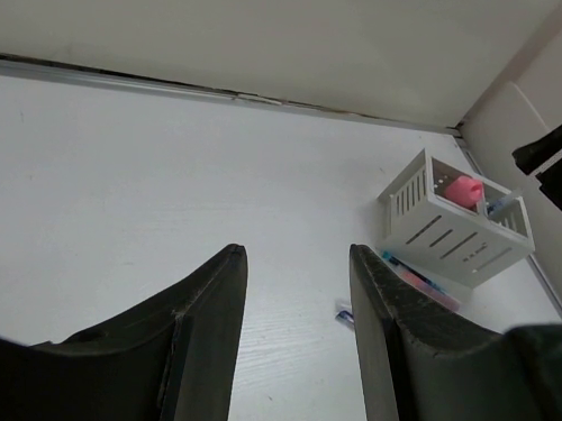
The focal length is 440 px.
1. Give the depth of the box at (442, 234) relative to the camera. In mm, please.
608
2. camera to point (105, 166) longer than camera to point (320, 220)? True or false?
false
3. Compute the depth of point (247, 97) in camera coordinates. In mm, please.
749
4. Give me the direct distance from the box at (442, 234) to point (544, 284). In mm, please.
334
5. Give me the range from the camera to point (53, 35). In mm, please.
590
6. From the camera's point of view, is point (259, 189) or point (447, 63) farther away?
point (447, 63)
7. What distance is there between point (53, 35) and point (447, 63) (mm)?
668
